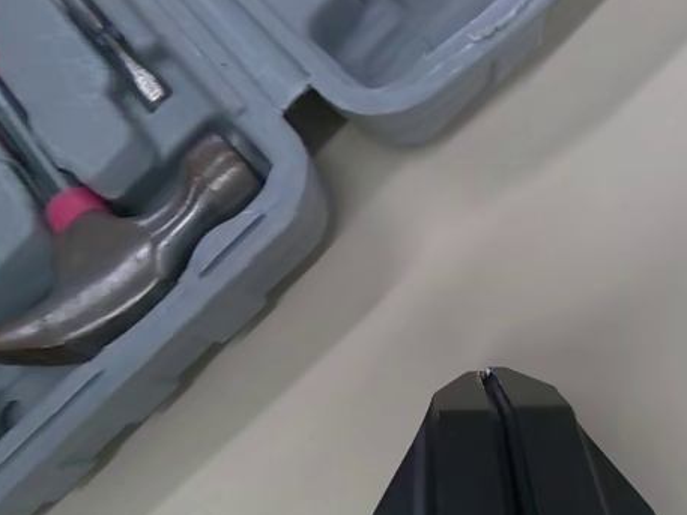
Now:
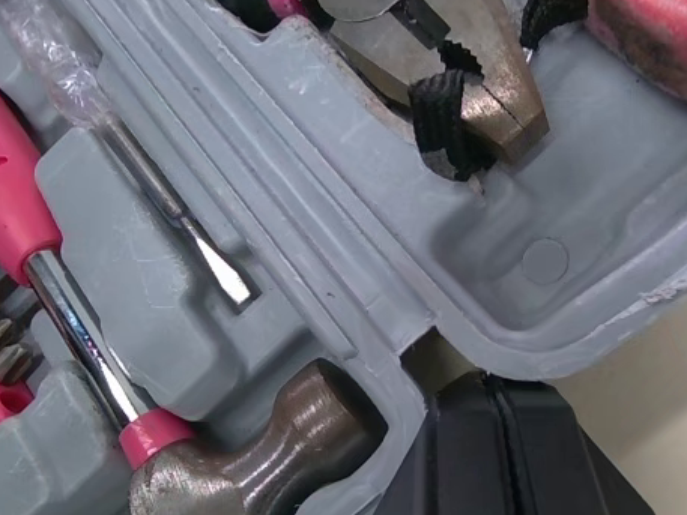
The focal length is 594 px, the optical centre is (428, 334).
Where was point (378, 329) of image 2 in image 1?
[263, 91]
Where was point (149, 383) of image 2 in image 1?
[72, 165]
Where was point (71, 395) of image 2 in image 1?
[3, 179]
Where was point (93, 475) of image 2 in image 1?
[22, 243]
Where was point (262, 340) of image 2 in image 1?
[173, 129]
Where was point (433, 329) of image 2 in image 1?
[309, 88]
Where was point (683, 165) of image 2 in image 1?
out of view
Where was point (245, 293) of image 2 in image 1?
[159, 92]
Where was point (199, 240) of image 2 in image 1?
[120, 53]
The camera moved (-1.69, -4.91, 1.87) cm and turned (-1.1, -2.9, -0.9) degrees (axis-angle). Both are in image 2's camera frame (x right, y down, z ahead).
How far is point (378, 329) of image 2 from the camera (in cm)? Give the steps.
Match in image 1: (263, 91)
Lens distortion: small
With the camera's turn undone = (263, 91) rotated by (1.1, 2.9, 0.9) degrees = (298, 78)
Parallax in y = 78 - 329 = -251 px
Pixels from centre = 78 - 334 = -256 px
Depth = (focal length * move down - pixels from centre * move ahead) / parallax = (594 * (-4.91) - (-256) * 1.87) / (-251) = (-2916.54 - (-478.72)) / (-251) = -2437.82 / (-251) = 9.7 cm
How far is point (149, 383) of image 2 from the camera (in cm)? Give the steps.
Match in image 1: (72, 165)
Lens distortion: small
With the camera's turn undone = (72, 165) rotated by (1.1, 2.9, 0.9) degrees = (113, 152)
Parallax in y = 152 - 383 = -231 px
Pixels from centre = 152 - 334 = -182 px
Depth = (focal length * move down - pixels from centre * move ahead) / parallax = (594 * (-4.91) - (-182) * 1.87) / (-231) = (-2916.54 - (-340.34)) / (-231) = -2576.2 / (-231) = 11.2 cm
